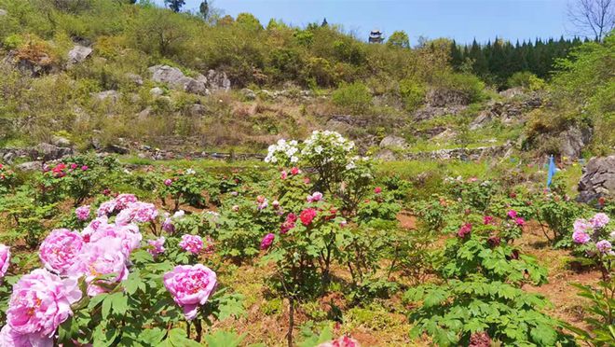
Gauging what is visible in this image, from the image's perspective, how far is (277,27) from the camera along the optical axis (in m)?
33.3

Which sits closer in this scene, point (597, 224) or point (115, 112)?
point (597, 224)

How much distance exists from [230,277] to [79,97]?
18.4 metres

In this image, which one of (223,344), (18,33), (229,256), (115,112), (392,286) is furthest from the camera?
(18,33)

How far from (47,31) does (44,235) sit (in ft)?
84.2

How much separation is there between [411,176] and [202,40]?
73.1 feet

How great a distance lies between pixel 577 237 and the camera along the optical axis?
3646mm

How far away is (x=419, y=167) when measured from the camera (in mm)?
12359

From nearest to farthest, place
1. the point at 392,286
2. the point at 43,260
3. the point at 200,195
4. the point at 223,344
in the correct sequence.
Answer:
the point at 223,344, the point at 43,260, the point at 392,286, the point at 200,195

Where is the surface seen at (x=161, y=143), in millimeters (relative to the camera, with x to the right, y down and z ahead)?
(-6650, -1381, 17062)

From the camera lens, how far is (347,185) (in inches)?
259

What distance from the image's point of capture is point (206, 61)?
2694cm

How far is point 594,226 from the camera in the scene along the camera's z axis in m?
3.74

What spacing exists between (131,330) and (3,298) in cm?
52

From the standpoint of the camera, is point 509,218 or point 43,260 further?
point 509,218

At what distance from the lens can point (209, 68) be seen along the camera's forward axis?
26.9 meters

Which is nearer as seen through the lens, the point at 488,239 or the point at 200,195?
the point at 488,239

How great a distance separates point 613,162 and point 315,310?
27.9ft

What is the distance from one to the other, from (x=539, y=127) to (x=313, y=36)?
21.1 m

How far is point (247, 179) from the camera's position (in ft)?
28.5

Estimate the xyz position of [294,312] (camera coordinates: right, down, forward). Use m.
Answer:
(-0.11, 1.26, 3.40)

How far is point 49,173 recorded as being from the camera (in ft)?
20.0

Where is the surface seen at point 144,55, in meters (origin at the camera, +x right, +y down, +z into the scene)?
(-10.53, -7.63, 24.23)
